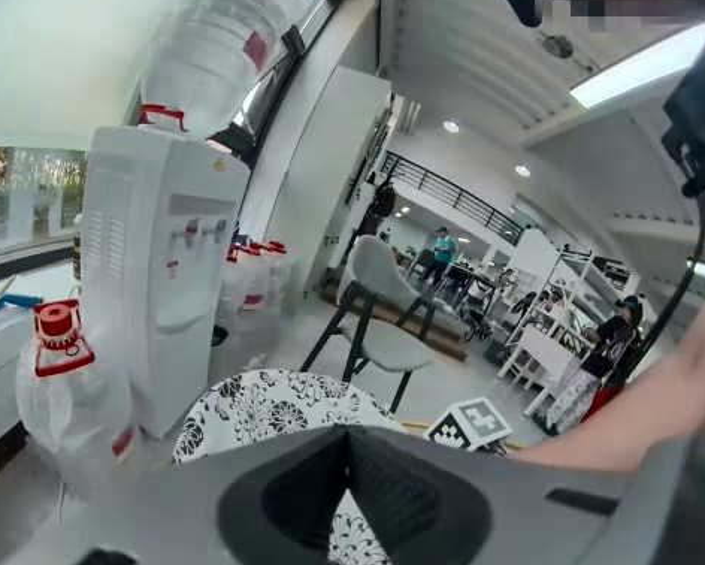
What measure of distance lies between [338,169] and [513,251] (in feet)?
12.295

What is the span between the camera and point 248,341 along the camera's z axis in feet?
3.822

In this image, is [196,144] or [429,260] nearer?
[196,144]

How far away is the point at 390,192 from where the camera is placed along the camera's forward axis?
3052 millimetres

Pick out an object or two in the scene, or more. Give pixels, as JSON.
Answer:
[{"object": "white water dispenser", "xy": [157, 278]}]

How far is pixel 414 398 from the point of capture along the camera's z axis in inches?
53.08

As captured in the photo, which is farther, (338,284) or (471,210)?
(471,210)

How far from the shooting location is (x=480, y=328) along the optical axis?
9.426 ft

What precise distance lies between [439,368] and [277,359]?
5.007 ft

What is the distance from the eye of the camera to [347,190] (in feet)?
5.338

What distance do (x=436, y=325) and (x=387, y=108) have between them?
7.385 ft

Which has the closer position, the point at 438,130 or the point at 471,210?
the point at 438,130

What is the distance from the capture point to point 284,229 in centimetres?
154.3

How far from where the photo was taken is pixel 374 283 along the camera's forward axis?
1143 mm

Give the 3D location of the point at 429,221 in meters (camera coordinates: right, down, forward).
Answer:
(1.394, -1.126, 4.013)

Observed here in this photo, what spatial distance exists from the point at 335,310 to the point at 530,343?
7.299 feet

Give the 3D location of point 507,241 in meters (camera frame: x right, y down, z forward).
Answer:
(2.774, -0.810, 3.653)

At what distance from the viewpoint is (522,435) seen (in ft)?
4.661
